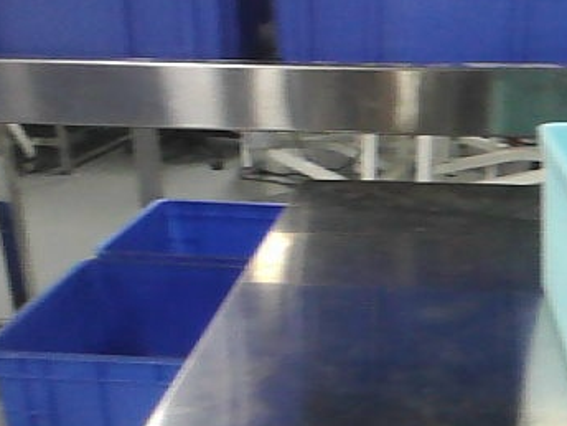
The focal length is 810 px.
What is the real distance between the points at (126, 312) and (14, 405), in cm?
29.2
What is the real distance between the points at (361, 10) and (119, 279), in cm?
62.8
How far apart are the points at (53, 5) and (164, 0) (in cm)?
11.2
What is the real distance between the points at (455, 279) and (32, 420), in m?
0.55
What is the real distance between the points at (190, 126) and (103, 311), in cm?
58.1
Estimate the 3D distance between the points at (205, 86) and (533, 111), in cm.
29.2
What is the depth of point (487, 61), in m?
0.77
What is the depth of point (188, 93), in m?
0.73
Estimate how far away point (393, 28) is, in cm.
77.3
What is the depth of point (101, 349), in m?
1.27
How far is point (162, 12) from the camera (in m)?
0.77
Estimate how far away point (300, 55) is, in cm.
78.5
